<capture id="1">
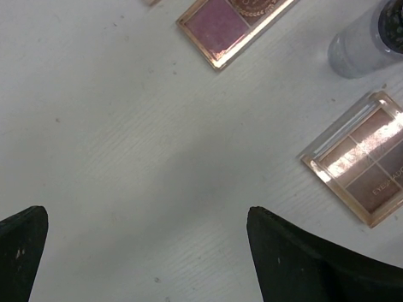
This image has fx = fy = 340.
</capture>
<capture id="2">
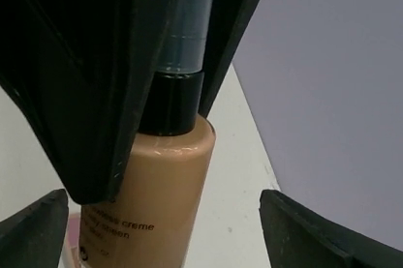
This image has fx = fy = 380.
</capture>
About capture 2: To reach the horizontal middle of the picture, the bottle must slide right.
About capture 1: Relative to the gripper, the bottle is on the right.
